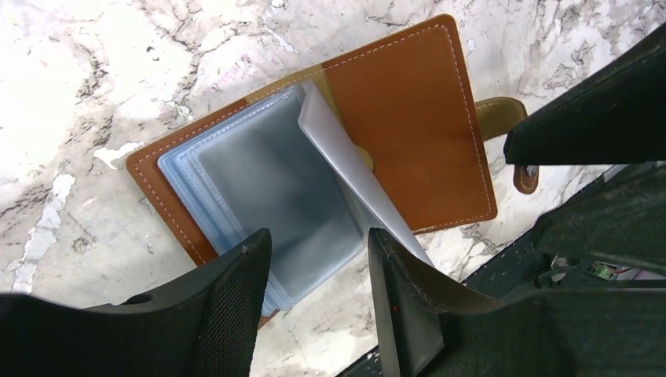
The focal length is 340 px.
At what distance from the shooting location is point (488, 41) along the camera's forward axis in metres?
0.226

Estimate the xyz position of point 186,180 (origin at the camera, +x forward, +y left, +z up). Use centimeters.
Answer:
(13.7, 6.0, 0.5)

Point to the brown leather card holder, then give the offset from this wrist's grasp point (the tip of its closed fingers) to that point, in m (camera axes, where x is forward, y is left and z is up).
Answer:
(409, 126), offset (0.009, -0.041, 0.049)

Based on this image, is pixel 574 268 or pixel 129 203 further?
pixel 574 268

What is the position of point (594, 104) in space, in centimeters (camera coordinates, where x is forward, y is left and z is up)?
(10.9, -8.3, 2.9)

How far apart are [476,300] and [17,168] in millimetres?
159

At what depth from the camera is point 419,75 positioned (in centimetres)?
14.5

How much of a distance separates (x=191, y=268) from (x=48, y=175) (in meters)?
0.068

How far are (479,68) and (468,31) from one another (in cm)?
2.6

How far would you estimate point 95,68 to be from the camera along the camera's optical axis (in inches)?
5.08

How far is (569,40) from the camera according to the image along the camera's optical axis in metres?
0.268

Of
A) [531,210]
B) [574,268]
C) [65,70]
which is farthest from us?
[574,268]

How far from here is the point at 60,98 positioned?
126 mm

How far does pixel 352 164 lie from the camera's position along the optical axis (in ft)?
0.464

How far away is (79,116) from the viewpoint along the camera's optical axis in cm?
13.0

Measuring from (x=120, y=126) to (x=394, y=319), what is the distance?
5.04 inches

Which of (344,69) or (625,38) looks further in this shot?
(625,38)

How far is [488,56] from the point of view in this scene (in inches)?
8.98
